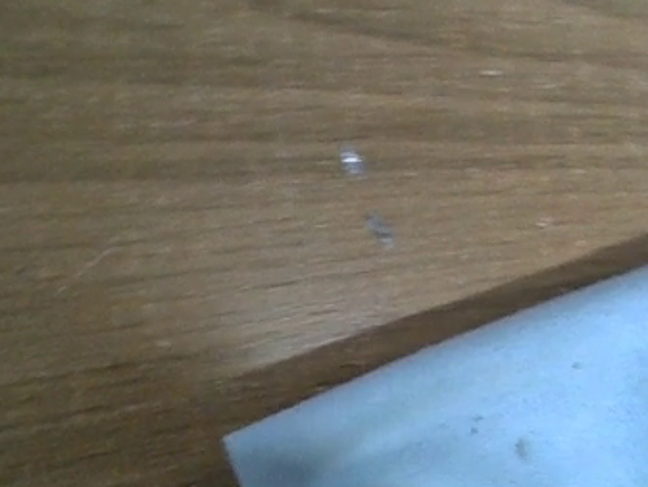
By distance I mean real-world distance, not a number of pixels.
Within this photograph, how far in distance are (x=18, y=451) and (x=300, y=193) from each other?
37 millimetres

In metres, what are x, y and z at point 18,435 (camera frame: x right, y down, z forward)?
(-0.029, 0.018, 0.073)

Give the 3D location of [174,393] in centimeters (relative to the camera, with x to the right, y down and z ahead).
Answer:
(-1.5, 1.5, 7.8)

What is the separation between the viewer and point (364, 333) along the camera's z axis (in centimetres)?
8.5

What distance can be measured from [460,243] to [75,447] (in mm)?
47

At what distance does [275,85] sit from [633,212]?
0.050 meters

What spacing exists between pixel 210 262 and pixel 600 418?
0.184ft

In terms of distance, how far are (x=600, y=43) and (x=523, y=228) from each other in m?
0.024

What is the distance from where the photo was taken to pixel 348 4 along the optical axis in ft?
0.259

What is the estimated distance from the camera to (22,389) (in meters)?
0.073

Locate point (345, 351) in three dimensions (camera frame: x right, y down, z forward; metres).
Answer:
(0.002, 0.012, 0.084)

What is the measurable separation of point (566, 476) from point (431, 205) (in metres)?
0.042

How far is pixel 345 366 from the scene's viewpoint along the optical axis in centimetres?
8.5

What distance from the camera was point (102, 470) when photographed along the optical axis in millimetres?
76

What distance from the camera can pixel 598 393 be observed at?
0.095 metres

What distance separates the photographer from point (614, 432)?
97 millimetres

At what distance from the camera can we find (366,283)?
84 mm

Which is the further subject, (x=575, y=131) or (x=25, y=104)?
(x=575, y=131)

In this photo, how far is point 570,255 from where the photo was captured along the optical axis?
0.094 meters
